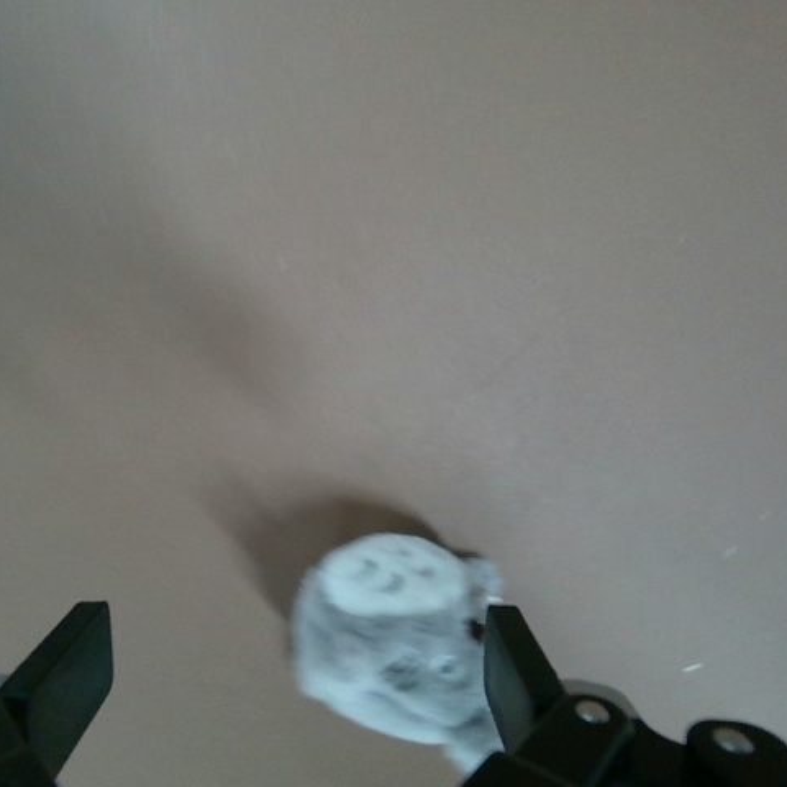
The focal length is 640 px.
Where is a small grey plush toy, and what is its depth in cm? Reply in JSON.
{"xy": [389, 607], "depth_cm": 24.0}
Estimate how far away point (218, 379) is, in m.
0.269
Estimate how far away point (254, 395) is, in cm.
27.2
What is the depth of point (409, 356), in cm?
27.6
